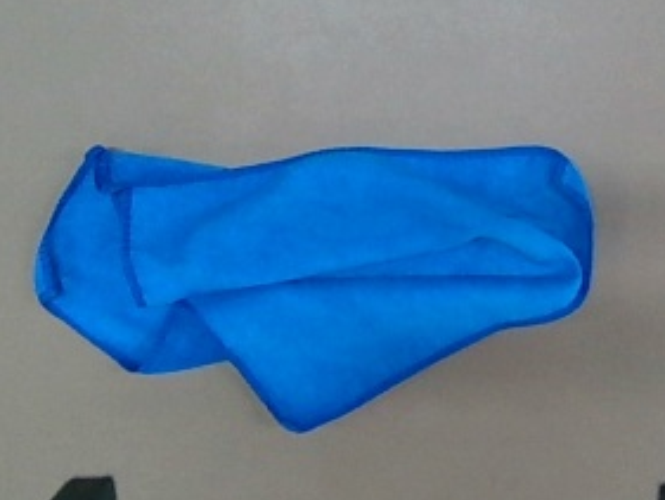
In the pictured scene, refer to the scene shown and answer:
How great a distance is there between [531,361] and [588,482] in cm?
8.5

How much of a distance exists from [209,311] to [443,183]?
0.159 metres

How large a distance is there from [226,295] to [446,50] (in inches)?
7.66

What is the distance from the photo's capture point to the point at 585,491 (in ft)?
1.868

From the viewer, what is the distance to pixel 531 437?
0.568 meters

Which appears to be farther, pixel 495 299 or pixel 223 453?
pixel 223 453

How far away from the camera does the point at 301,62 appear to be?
0.540 meters

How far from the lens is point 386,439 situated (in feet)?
1.905

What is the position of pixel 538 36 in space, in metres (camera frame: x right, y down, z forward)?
(0.120, -0.124, 0.518)

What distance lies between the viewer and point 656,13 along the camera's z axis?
0.506 metres

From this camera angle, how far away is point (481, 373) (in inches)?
22.24

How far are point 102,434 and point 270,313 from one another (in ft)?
0.447

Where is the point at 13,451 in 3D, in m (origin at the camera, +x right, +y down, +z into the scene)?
(-0.195, 0.123, 0.611)

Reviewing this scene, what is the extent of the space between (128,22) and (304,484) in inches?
11.84

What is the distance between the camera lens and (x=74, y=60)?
556 millimetres

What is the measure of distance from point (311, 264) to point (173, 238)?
8.3 cm

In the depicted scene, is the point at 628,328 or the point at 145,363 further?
the point at 145,363

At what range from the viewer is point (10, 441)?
610mm

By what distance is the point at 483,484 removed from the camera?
57.7 centimetres

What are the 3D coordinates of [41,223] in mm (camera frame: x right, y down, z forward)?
(-173, -17, 580)
